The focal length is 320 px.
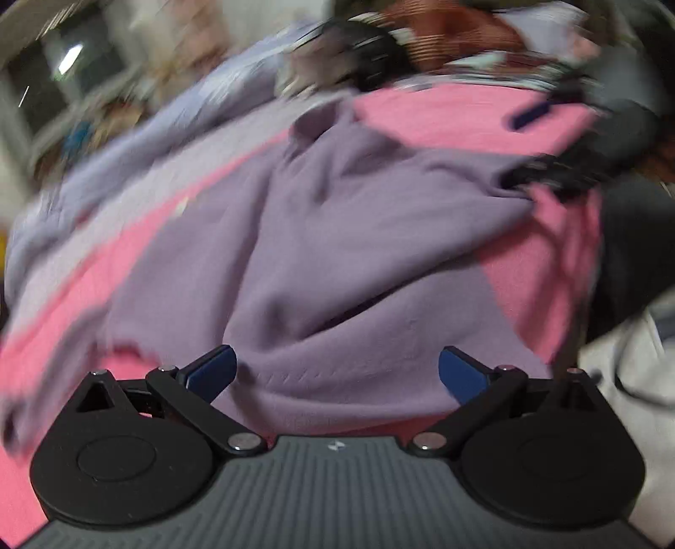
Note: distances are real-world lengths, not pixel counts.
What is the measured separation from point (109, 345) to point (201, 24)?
244.4 cm

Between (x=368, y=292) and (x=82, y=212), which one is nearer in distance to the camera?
(x=368, y=292)

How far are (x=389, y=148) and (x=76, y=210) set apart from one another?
1049 millimetres

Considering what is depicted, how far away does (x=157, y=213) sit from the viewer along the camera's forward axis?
51.4 centimetres

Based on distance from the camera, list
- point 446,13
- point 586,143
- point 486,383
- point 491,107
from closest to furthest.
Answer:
point 486,383
point 586,143
point 491,107
point 446,13

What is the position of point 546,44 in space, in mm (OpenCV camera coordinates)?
(623, -699, 600)

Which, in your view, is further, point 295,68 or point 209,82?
point 209,82

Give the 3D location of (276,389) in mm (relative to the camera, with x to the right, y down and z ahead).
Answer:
(-31, 54, 143)

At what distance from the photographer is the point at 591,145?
11.9 cm

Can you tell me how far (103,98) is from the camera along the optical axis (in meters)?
1.935

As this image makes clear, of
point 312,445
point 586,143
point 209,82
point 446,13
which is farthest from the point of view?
point 209,82

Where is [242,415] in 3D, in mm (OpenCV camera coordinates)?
(-48, 68, 139)

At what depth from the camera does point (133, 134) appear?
0.868 meters

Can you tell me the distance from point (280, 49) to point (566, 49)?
3.473 feet

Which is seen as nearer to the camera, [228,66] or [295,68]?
[295,68]

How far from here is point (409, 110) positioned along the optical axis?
1.652ft

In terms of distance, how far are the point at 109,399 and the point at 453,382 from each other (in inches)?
4.95

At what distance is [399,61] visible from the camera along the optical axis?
761 millimetres

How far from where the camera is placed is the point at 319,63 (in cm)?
87.2

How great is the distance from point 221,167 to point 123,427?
2.133ft

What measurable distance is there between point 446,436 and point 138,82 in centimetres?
283.4

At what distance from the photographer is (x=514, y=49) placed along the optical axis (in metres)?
0.595

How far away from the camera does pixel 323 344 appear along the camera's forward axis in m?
0.148
